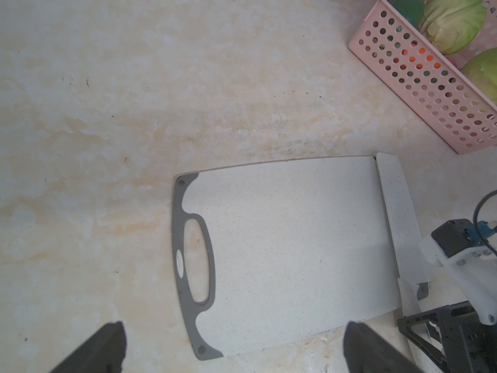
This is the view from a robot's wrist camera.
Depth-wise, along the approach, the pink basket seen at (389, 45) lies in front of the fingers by 34.5 centimetres.
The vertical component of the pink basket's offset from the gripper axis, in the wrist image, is 10.8 centimetres up.
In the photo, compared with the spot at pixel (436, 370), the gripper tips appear higher.
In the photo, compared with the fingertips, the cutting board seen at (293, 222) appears higher.
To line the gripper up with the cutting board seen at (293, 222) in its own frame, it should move 9.0 centimetres to the right and 8.5 centimetres down.
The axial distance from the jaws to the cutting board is 19.2 centimetres.
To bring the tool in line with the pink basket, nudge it right.
